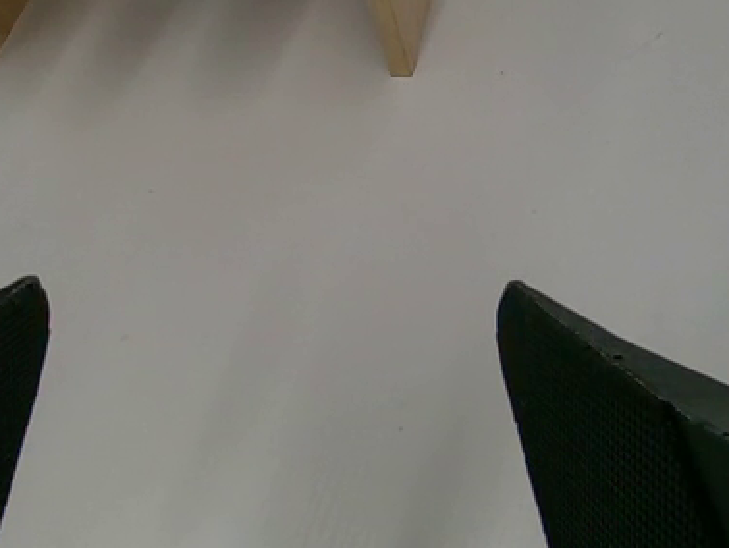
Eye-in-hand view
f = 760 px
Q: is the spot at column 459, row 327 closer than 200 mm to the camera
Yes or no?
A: No
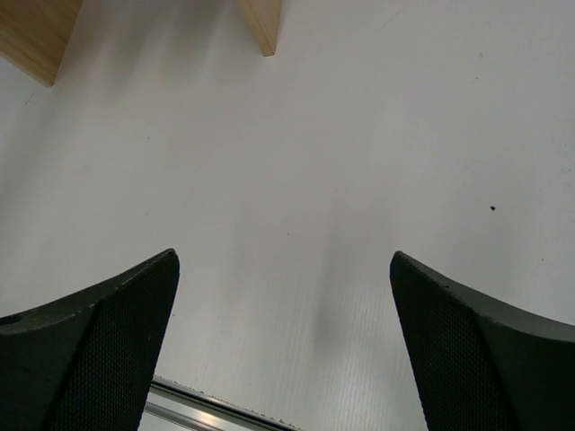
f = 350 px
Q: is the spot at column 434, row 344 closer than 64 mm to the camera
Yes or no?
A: No
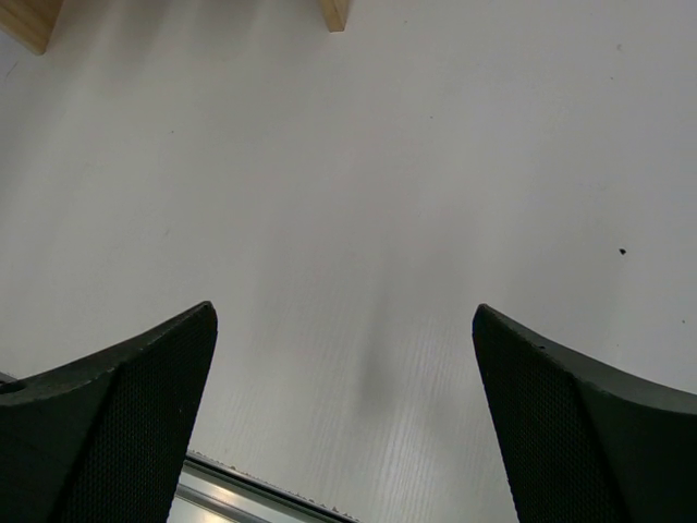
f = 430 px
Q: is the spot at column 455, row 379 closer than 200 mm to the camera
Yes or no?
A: No
